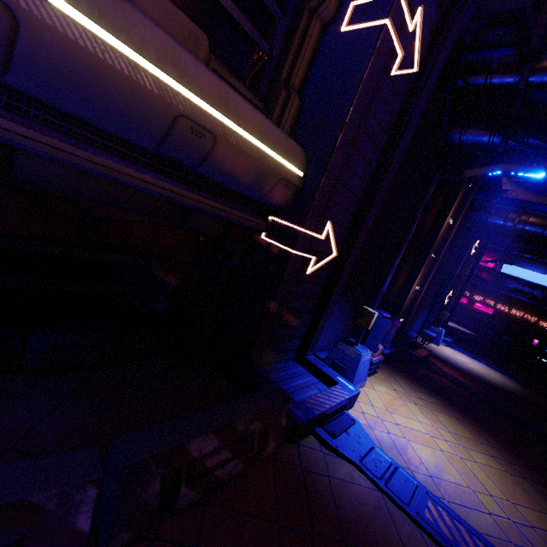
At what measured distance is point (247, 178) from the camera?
4.19 meters

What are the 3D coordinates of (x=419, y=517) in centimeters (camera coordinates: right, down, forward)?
(214, 358, 402)

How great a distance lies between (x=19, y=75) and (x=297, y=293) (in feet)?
16.3

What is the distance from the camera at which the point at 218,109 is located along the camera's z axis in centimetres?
339

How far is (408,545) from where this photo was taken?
11.8 ft

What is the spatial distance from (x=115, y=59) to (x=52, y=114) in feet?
2.82

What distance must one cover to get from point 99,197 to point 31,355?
2434 mm

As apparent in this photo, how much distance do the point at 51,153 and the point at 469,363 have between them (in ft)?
64.8

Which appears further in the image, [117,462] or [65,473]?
[117,462]

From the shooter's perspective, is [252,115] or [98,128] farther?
[252,115]

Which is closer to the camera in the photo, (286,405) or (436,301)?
(286,405)

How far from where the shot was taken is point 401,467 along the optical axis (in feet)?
16.1

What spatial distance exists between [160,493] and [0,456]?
170 centimetres

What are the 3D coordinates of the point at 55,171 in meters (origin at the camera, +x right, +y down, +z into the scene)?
(-2.71, -1.27, 3.40)

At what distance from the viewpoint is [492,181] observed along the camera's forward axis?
1362 cm

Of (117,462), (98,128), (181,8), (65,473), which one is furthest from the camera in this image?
(181,8)

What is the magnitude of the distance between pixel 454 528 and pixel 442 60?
860 cm

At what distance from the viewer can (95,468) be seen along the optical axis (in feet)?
7.30

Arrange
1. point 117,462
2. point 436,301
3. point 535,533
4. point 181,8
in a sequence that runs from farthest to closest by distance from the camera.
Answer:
1. point 436,301
2. point 535,533
3. point 181,8
4. point 117,462

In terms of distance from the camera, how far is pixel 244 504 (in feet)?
10.8

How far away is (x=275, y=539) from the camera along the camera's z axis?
3070 mm

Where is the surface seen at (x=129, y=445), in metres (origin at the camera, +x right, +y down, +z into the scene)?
(-1.33, 1.59, 2.52)

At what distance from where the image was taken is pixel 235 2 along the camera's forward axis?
13.7 ft
